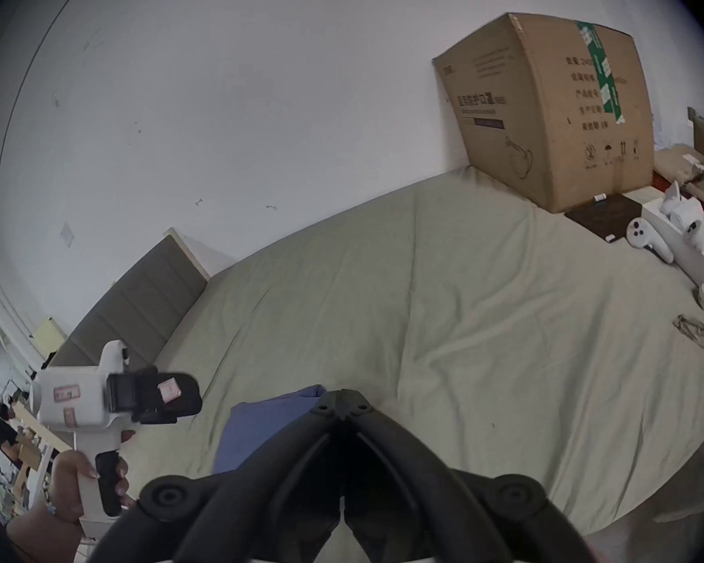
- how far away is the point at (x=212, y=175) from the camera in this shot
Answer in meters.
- 1.010 meters or so.
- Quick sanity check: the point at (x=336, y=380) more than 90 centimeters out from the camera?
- No.
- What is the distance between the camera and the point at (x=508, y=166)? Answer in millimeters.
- Roughly 641 millimeters from the viewpoint.
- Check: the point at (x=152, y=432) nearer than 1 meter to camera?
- Yes.
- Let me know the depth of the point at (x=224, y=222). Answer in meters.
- Close to 1.156 meters.
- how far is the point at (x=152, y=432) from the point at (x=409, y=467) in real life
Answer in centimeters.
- It comes to 78.8 centimeters.
